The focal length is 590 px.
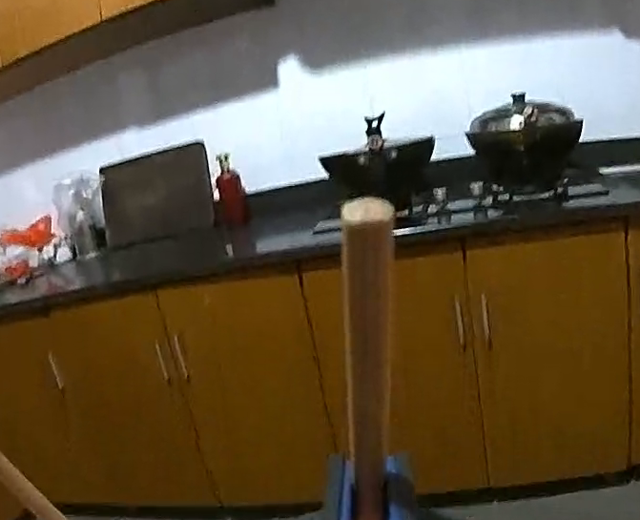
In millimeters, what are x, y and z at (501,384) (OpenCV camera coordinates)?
(436, 297, 1342)

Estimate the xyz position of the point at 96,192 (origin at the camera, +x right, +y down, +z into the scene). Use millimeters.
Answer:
(-798, -255, 1988)

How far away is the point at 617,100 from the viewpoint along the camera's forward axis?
1.641m

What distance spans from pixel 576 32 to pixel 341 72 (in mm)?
758

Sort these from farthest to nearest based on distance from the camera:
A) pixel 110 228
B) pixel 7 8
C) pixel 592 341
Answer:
pixel 110 228
pixel 7 8
pixel 592 341

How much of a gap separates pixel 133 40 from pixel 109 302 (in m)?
0.926

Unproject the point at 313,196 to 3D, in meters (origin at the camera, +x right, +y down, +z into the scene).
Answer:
(-0.023, -0.208, 1.905)

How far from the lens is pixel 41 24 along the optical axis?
158.0 cm

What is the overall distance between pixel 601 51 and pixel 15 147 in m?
2.161

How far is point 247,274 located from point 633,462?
1121mm

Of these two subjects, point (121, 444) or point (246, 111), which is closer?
point (121, 444)

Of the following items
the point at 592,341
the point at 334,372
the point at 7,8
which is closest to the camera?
the point at 592,341

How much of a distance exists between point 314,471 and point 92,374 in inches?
26.97

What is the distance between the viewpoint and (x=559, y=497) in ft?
4.504

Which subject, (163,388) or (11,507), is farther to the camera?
(11,507)

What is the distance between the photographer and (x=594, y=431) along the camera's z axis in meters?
1.329

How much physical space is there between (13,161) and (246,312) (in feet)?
4.564

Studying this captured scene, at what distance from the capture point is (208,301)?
1.433 m

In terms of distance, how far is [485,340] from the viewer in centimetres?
132.3

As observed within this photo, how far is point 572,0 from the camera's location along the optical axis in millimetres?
1609

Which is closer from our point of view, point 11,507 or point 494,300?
point 494,300

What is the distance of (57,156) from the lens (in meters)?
2.083

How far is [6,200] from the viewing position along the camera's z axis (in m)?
2.173
